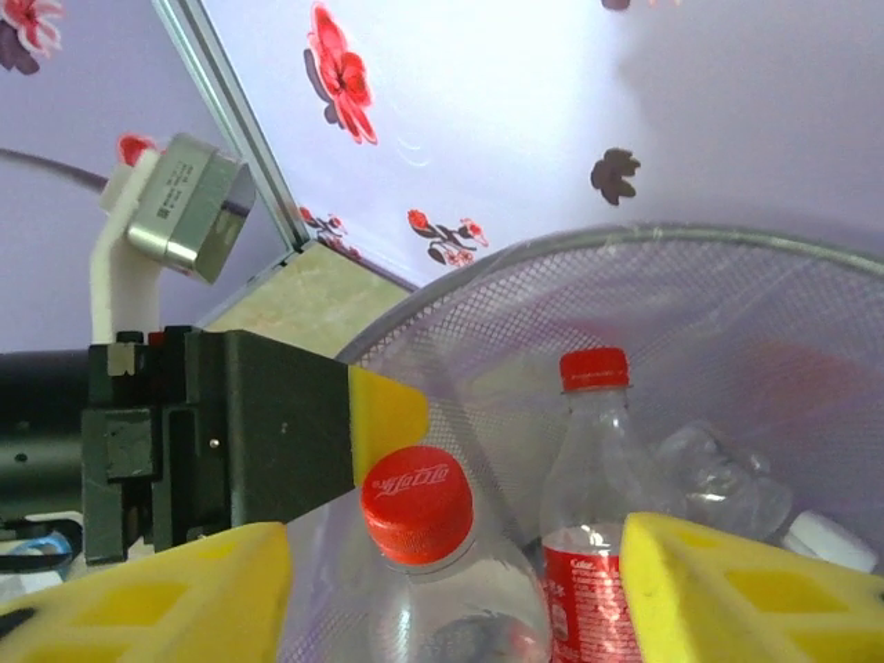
Side of the red cap at pixel (600, 366) with respect to the end effector: left or right? Use a full sentence.
Aligning the TCP with the red cap at pixel (600, 366) requires a shift to the right.

remaining TCP advance to the red cap at pixel (600, 366)? Use a full sentence.
To be level with the red cap at pixel (600, 366), the gripper must still advance 5.2 inches.

